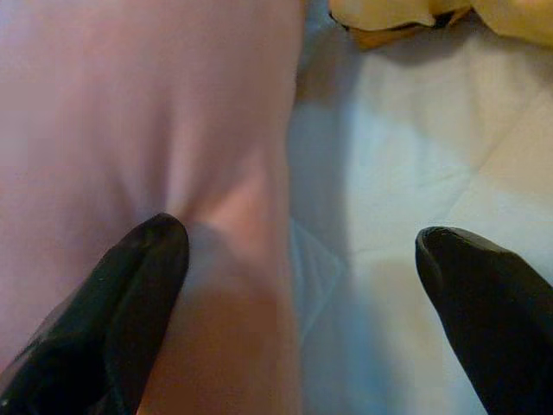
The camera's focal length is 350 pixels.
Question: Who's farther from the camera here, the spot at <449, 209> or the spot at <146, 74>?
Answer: The spot at <449, 209>

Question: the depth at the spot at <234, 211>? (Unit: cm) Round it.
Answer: 11 centimetres

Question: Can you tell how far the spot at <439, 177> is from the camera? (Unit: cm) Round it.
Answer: 13 centimetres

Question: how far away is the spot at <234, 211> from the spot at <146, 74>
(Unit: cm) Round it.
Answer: 4 centimetres

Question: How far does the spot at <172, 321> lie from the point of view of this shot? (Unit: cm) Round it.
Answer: 9 centimetres

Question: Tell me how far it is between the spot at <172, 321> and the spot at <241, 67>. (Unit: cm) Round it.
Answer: 7 centimetres

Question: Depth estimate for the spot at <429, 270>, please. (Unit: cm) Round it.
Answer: 10 centimetres

